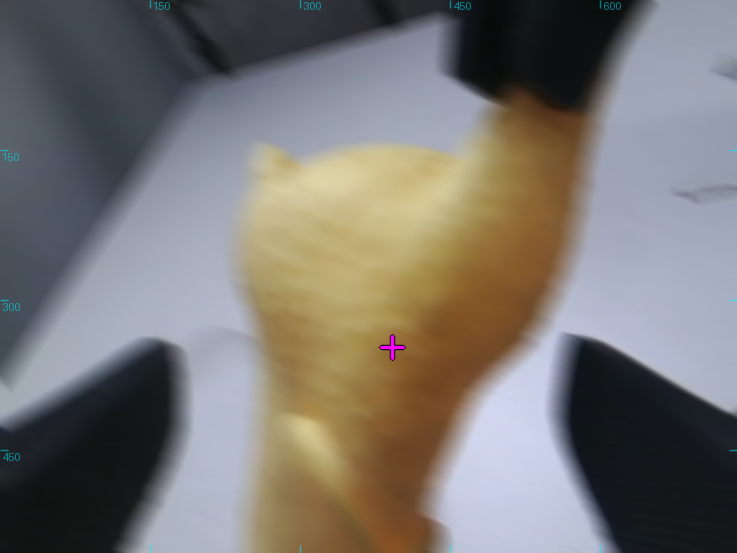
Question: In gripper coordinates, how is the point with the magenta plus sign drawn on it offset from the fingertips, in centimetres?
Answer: right 0.2 cm, up 2.7 cm and back 2.4 cm

